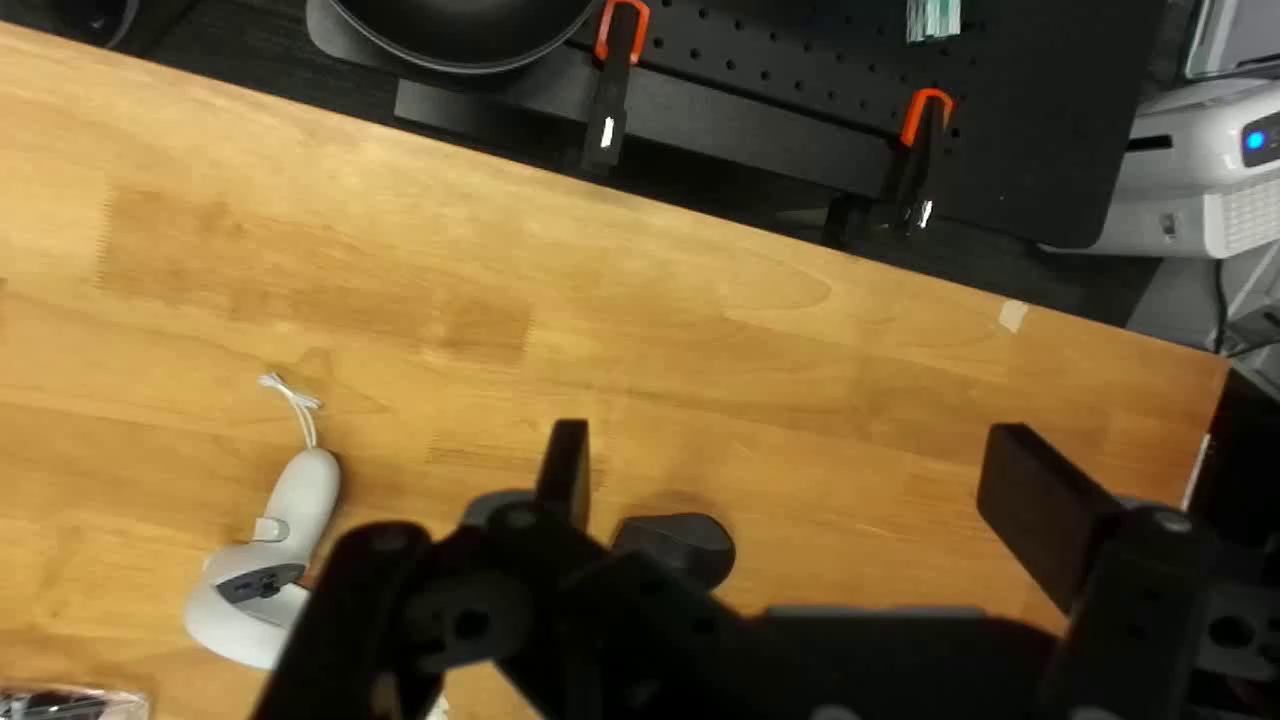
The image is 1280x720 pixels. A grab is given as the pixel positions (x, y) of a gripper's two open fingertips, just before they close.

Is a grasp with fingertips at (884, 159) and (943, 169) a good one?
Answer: Yes

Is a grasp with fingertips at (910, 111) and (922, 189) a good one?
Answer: No

